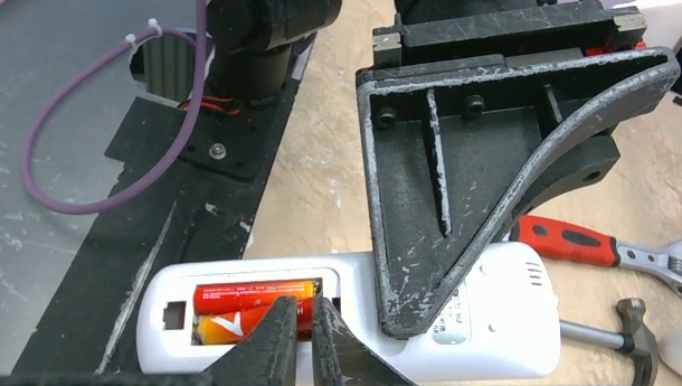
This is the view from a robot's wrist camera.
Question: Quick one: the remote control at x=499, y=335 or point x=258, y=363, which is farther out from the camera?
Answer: the remote control at x=499, y=335

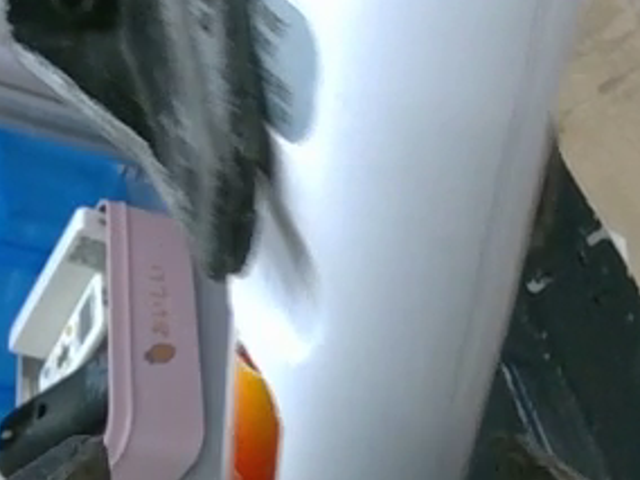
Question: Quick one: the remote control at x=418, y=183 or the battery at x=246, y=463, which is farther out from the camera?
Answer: the battery

